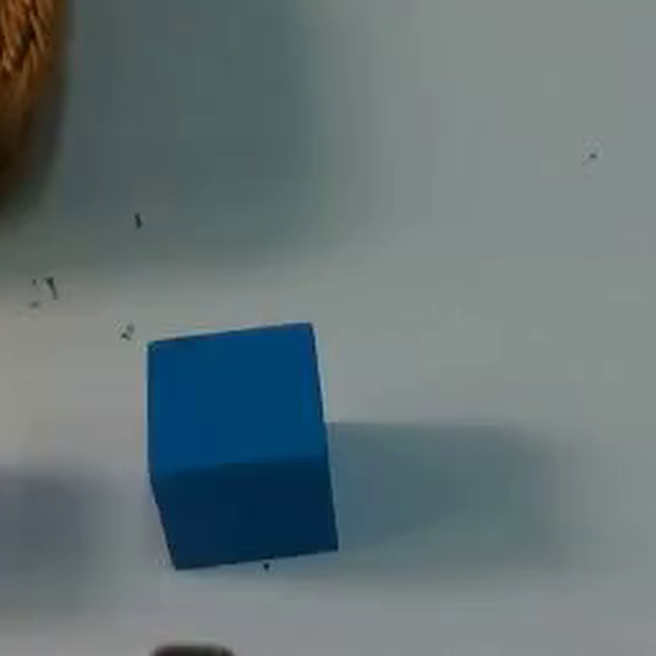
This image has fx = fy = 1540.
**Question:** How much length does the blue cube at <240, 443> have?
A. 4.0cm
B. 7.0cm
C. 2.3cm
D. 12.4cm
**Answer:** B.

**Question:** Quick check: the blue cube at <240, 443> wider than 10cm?
A. No
B. Yes
**Answer:** A.

**Question:** If I'm looking through this camera, how far away is the blue cube at <240, 443>?
A. 43.4cm
B. 147.5cm
C. 80.0cm
D. 271.9cm
**Answer:** A.

